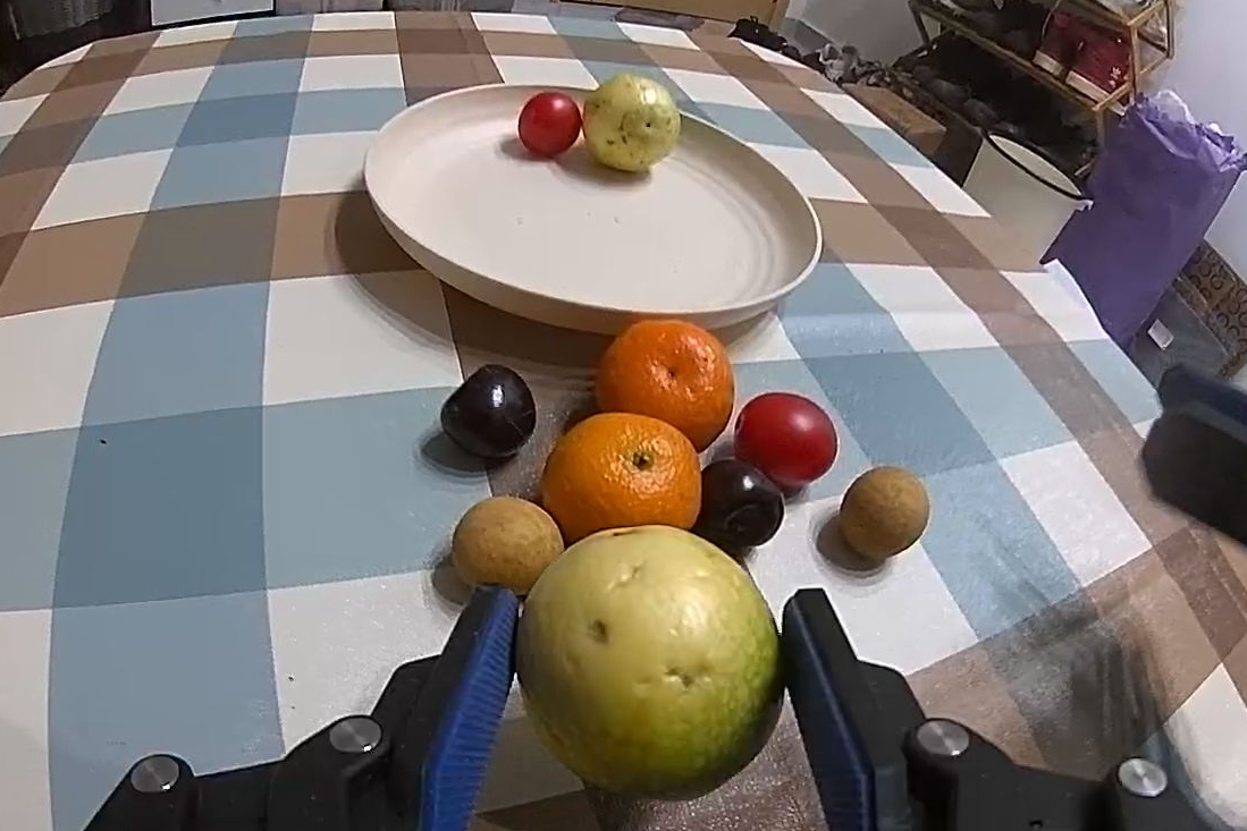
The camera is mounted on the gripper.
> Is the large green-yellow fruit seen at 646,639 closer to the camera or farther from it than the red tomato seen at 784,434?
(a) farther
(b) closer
b
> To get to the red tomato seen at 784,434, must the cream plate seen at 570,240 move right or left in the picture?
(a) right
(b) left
a
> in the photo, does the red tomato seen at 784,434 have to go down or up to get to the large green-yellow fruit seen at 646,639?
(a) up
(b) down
b
